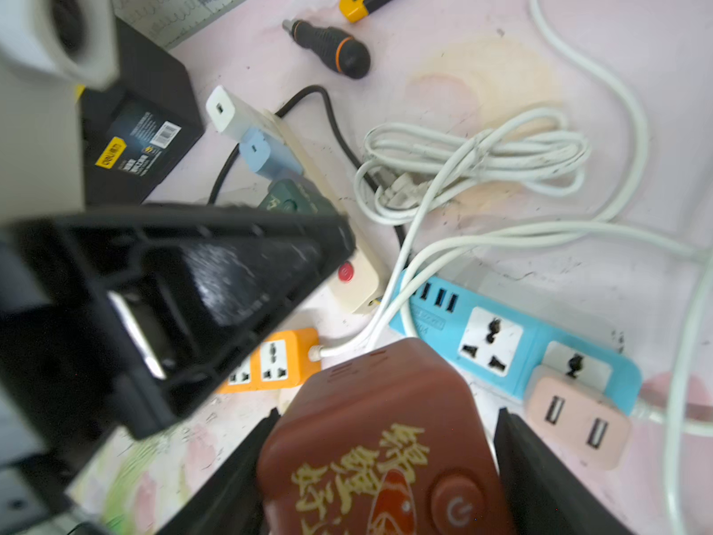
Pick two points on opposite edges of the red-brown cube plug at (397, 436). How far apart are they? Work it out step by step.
Actual size: about 5.2 cm
Endpoints: (268, 436), (485, 436)
Size in pixels = 485 - 268 = 217 px
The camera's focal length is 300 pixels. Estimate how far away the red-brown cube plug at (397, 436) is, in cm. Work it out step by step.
Depth = focal length * actual size / size in pixels = 300 * 5.2 / 217 = 7.2 cm
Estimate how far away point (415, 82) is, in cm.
28.9
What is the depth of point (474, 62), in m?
0.265
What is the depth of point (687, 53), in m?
0.198
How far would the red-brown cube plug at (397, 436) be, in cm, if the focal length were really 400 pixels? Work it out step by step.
Depth = focal length * actual size / size in pixels = 400 * 5.2 / 217 = 9.6 cm
